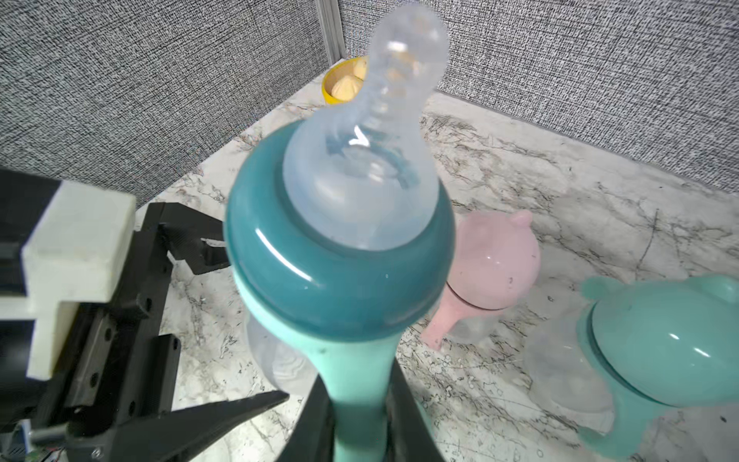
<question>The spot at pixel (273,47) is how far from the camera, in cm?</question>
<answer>64.3 cm</answer>
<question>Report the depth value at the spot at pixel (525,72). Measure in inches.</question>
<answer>17.9 in</answer>
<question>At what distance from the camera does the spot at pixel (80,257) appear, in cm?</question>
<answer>8.5 cm</answer>
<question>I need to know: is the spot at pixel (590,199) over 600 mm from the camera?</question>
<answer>no</answer>
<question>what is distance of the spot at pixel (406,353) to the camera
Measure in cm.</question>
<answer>32.1 cm</answer>
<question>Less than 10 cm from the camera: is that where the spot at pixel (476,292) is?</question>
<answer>no</answer>
